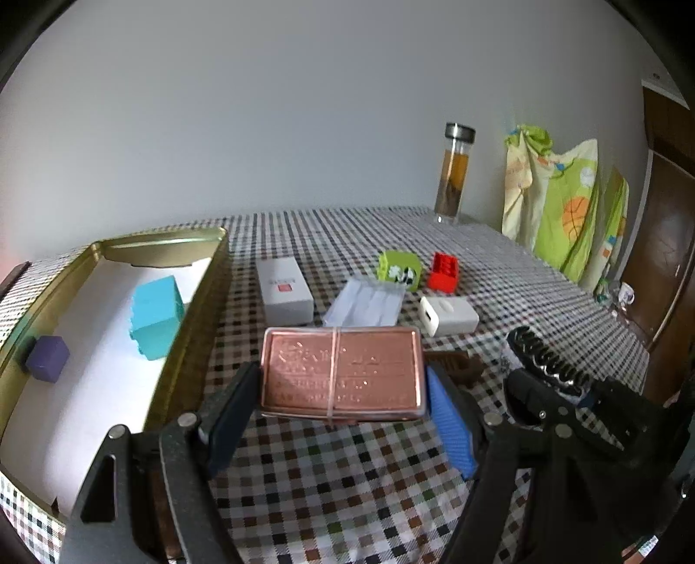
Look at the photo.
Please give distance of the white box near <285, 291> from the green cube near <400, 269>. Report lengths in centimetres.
Straight line: 12.2 cm.
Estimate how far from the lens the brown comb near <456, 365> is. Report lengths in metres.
The camera is 0.180 m from the brown comb near <456, 365>.
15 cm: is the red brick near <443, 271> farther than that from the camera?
yep
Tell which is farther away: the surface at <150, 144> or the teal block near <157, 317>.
The surface at <150, 144>, by depth.
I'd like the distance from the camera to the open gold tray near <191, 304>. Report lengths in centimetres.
Roughly 15.1 cm from the viewpoint.
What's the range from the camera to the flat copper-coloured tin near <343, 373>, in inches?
That's 4.3 in.
